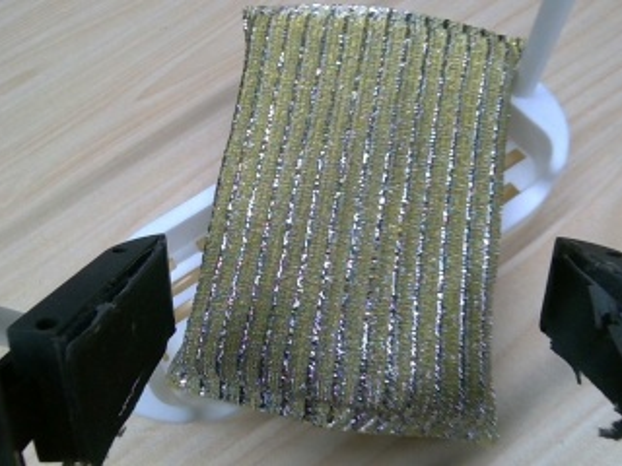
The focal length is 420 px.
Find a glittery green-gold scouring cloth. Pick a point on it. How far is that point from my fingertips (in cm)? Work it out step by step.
Where the fingertips would meet: at (354, 261), depth ≈ 11.4 cm
Glittery green-gold scouring cloth: at (337, 336), depth ≈ 11.3 cm
Ahead = object depth − fingertip depth = 11.3 − 11.4 = -0.1 cm
Right of the fingertips ≈ -0.5 cm
Down from the fingertips ≈ 2.0 cm
Total distance = √(ahead² + right² + down²) = √((-0.1)² + (-0.5)² + 2.0²) = 2.1 cm
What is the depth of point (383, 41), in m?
0.131
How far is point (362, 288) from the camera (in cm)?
11.7
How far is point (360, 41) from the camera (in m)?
0.131
